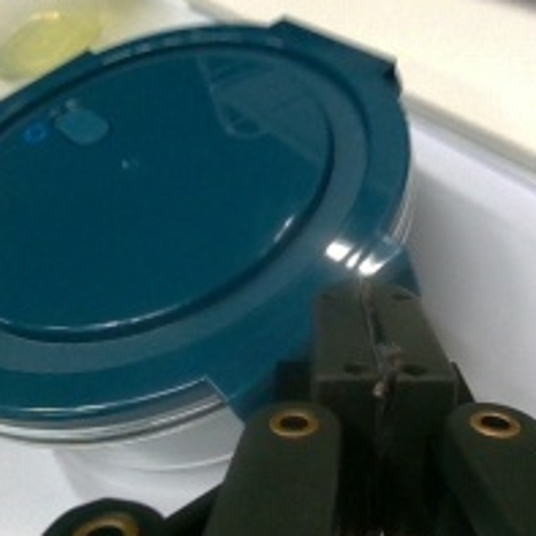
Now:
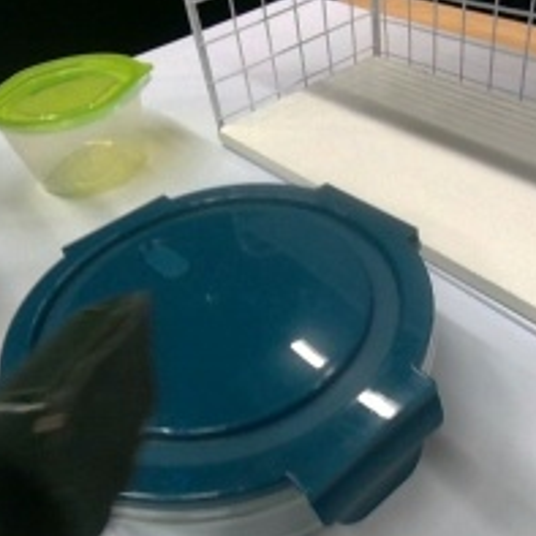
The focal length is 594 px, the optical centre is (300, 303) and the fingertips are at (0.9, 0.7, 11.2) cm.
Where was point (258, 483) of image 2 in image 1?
[168, 390]
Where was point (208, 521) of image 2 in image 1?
[101, 440]
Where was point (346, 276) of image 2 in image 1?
[302, 124]
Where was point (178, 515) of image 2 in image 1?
[63, 434]
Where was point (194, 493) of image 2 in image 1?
[85, 406]
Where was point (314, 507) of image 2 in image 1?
[240, 418]
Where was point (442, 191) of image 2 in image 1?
[446, 34]
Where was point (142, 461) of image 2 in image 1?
[23, 368]
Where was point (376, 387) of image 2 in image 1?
[329, 261]
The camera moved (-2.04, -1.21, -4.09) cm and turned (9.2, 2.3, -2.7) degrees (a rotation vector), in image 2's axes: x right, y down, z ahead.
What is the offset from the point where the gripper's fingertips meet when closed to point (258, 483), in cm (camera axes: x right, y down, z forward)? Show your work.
In image 1: (168, 390)
Lens distortion: small
Without the rotation = (168, 390) rotated by (-9.2, -2.3, 2.7) degrees = (131, 485)
Shift in x = 131 - 258 = -127 px
Pixels from centre = 131 - 300 = -169 px
Depth = (focal length * move right - pixels from centre * move ahead) / shift = (594 * (-2.04) - (-169) * (-4.09)) / (-127) = (-1211.76 - 691.21) / (-127) = -1902.97 / (-127) = 15.0 cm
Right of the camera = (x - centre x) * depth / focal length = (258 - 300) * 15.0 / 594 = -1.1 cm
Down from the camera = (y - centre y) * depth / focal length = (483 - 303) * 15.0 / 594 = 4.5 cm
From the fingertips = (right, down, depth) - fingertips = (-1.1, 4.5, 15.0) - (0.9, 0.7, 11.2) = (-2.0, 3.8, 3.8) cm
Between the fingers? no
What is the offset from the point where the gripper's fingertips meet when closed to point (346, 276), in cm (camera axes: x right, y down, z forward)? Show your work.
In image 1: (302, 124)
Lens distortion: small
Without the rotation = (302, 124) rotated by (-9.2, -2.3, 2.7) degrees = (284, 224)
Shift in x = 284 - 346 = -62 px
Pixels from centre = 284 - 300 = -16 px
Depth = (focal length * move right - pixels from centre * move ahead) / shift = (594 * (-2.04) - (-16) * (-4.09)) / (-62) = (-1211.76 - 65.44) / (-62) = -1277.2 / (-62) = 20.6 cm
Right of the camera = (x - centre x) * depth / focal length = (346 - 300) * 20.6 / 594 = 1.6 cm
Down from the camera = (y - centre y) * depth / focal length = (276 - 303) * 20.6 / 594 = -0.9 cm
From the fingertips = (right, down, depth) - fingertips = (1.6, -0.9, 20.6) - (0.9, 0.7, 11.2) = (0.7, -1.6, 9.4) cm
Between the fingers? no
